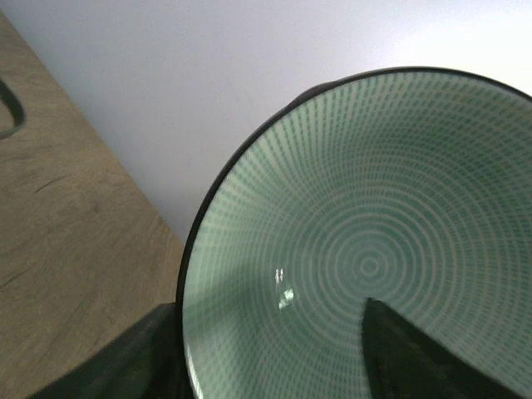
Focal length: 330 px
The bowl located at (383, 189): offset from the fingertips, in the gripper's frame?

39 millimeters right, 28 millimeters up, 34 millimeters forward

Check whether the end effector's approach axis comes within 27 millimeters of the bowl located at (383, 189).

no

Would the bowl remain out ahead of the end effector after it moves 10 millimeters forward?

yes

